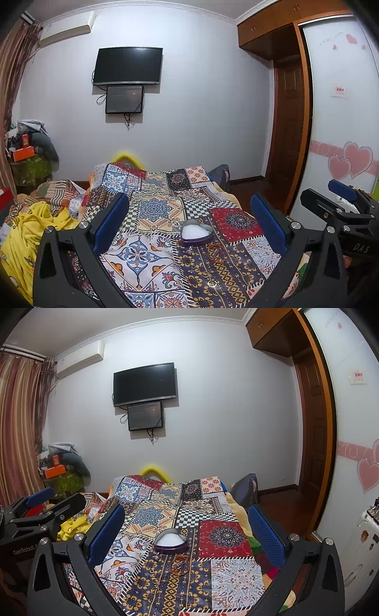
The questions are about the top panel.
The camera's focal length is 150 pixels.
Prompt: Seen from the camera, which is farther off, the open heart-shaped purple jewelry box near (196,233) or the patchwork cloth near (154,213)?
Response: The farther one is the patchwork cloth.

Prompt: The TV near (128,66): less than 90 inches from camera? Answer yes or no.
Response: Yes.

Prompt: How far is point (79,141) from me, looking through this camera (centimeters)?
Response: 125.5 centimeters from the camera.

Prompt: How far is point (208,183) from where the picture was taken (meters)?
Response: The depth is 0.896 meters.

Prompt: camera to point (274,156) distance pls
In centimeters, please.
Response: Point (274,156) sits about 194.0 centimeters away.

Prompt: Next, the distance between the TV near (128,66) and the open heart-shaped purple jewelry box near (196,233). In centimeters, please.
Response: Around 152.5 centimeters, point to point.

